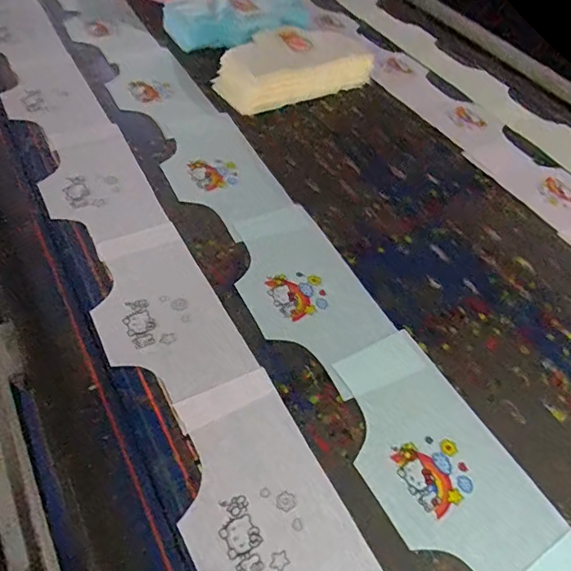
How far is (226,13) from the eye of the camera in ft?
3.395

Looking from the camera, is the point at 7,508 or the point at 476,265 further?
the point at 476,265

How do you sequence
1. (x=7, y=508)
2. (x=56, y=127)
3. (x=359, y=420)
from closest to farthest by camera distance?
(x=7, y=508) → (x=359, y=420) → (x=56, y=127)

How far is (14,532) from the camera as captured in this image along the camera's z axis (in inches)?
17.89

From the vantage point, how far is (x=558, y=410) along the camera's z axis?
1.980 ft

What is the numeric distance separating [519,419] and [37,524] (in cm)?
53.0

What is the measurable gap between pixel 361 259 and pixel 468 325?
0.176 meters

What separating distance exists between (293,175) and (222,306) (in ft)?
1.004

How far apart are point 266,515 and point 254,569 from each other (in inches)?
1.90

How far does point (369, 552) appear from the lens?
1.568ft

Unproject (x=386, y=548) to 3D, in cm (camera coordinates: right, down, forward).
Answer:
(9.9, 25.7, 48.3)

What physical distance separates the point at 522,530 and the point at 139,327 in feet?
1.574

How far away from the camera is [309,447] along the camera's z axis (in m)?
0.541

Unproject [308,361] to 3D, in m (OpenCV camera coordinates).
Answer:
(0.029, 0.094, 0.607)

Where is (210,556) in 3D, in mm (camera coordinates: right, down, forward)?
(-70, 253, 462)

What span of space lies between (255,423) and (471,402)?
263 millimetres

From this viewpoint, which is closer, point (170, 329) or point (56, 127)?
point (170, 329)

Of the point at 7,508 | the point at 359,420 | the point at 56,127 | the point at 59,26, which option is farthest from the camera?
the point at 59,26

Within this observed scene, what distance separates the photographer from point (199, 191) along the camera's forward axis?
782 millimetres

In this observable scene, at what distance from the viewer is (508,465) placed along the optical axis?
554 millimetres

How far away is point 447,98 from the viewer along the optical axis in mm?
1086

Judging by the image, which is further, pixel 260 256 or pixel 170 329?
pixel 260 256

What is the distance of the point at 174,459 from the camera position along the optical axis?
512 millimetres
